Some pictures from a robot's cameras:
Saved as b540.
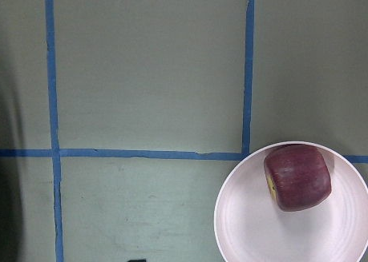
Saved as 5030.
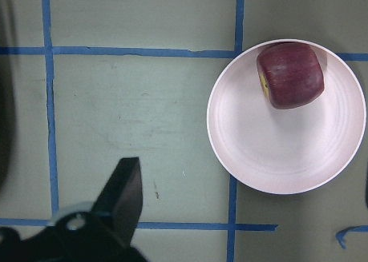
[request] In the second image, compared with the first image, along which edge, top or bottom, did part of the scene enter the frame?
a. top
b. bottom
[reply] b.
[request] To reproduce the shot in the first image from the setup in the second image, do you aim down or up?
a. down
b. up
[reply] b.
